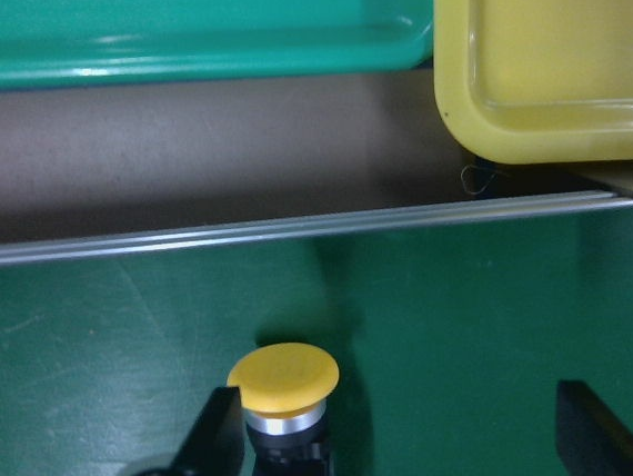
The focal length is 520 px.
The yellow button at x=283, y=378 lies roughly 5.1 cm from the fingertips.
